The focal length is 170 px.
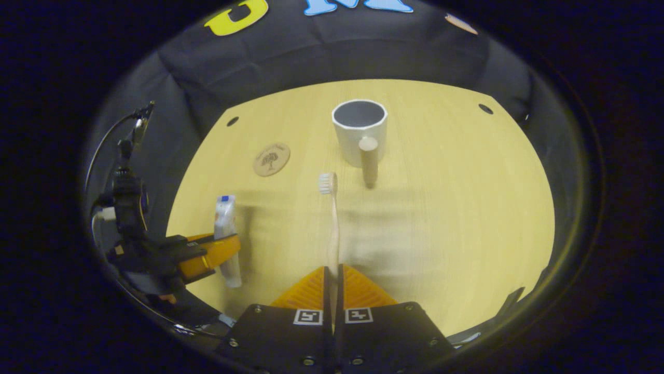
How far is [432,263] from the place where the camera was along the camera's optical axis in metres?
0.189

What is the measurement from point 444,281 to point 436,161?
23.2 cm

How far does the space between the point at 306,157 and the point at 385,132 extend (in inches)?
6.41

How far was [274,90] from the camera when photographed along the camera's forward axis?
559mm

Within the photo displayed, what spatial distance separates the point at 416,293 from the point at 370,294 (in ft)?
0.500

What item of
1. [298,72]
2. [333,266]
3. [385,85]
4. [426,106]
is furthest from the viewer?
[298,72]

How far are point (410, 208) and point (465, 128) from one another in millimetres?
285

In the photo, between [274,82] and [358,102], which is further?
[274,82]

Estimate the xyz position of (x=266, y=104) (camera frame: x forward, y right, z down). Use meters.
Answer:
(0.469, -0.230, -0.340)

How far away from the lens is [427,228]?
215 millimetres

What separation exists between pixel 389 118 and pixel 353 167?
6.69 inches

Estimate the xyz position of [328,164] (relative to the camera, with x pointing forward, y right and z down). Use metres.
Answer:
(0.300, -0.009, -0.055)

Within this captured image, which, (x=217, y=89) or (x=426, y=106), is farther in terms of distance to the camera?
(x=217, y=89)

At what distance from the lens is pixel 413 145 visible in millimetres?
284

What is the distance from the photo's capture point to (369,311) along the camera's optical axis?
0.218ft

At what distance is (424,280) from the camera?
180 millimetres

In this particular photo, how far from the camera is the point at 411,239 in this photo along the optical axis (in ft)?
0.701

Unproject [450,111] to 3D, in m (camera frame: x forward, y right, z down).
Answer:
(0.308, 0.311, -0.240)

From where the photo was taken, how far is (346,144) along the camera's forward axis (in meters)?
0.240

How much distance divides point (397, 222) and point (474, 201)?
6.16 inches

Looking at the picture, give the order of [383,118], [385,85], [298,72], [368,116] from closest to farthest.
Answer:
[383,118] → [368,116] → [385,85] → [298,72]

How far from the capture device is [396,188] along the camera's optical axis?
255 millimetres
